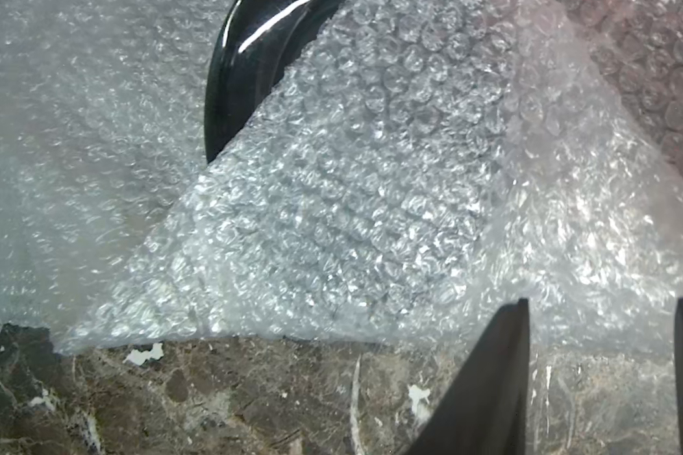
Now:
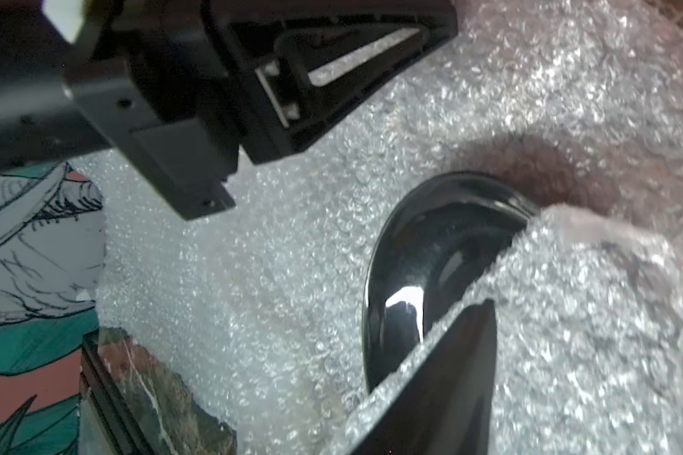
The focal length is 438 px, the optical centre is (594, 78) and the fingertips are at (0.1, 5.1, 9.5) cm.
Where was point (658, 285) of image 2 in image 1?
out of view
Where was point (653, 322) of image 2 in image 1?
[494, 4]
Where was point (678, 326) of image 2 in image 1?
[515, 3]
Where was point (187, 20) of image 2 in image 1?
out of view
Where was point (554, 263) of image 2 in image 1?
out of view
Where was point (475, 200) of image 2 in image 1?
out of view
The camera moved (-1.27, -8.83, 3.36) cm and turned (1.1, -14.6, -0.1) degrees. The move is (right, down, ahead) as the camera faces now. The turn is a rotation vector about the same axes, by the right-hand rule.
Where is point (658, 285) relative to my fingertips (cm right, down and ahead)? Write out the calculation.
Match in image 1: out of view, so can't triangulate
Depth by eye: about 14.1 cm
Right of the camera: about 2.0 cm
Down from the camera: about 6.2 cm
From the fingertips = (right, down, depth) - fingertips = (2.0, 6.2, 14.1) - (0.1, 5.1, 9.5) = (1.9, 1.1, 4.6) cm
Between the fingers? no
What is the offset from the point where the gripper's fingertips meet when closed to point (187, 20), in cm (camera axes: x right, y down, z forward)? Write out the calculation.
Match in image 1: out of view, so can't triangulate
Depth by eye: about 12.3 cm
Right of the camera = (x - centre x) * depth / focal length = (187 - 594) * 12.3 / 438 = -11.4 cm
Down from the camera = (y - centre y) * depth / focal length = (20 - 78) * 12.3 / 438 = -1.6 cm
From the fingertips = (right, down, depth) - fingertips = (-11.4, -1.6, 12.3) - (0.1, 5.1, 9.5) = (-11.5, -6.7, 2.8) cm
Between the fingers? no
